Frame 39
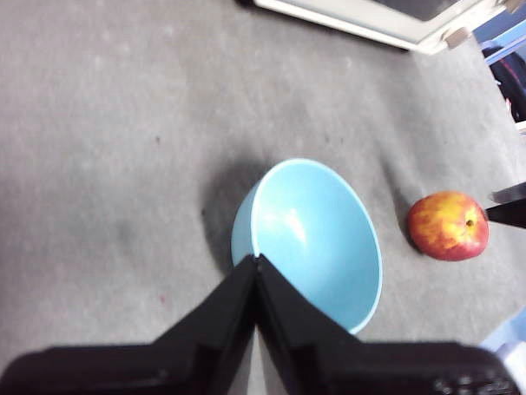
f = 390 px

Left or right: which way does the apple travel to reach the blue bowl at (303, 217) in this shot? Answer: Left.
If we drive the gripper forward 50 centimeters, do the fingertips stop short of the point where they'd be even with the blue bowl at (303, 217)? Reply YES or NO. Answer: NO.
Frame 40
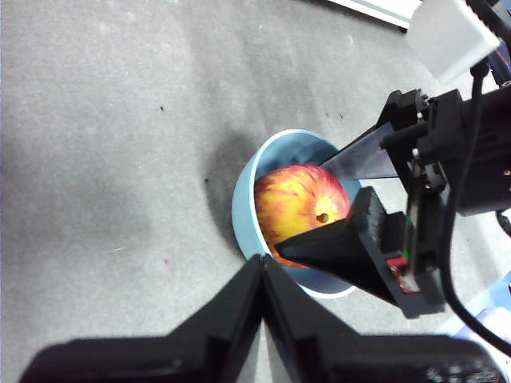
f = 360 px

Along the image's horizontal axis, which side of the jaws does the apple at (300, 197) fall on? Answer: Right.
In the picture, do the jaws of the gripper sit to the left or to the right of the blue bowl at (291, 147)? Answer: Left.
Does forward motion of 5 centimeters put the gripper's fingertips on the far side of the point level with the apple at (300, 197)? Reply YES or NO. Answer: NO.
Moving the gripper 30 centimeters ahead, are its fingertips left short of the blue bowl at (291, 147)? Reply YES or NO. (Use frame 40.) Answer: NO.
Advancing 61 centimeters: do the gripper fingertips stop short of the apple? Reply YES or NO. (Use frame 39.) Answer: NO.
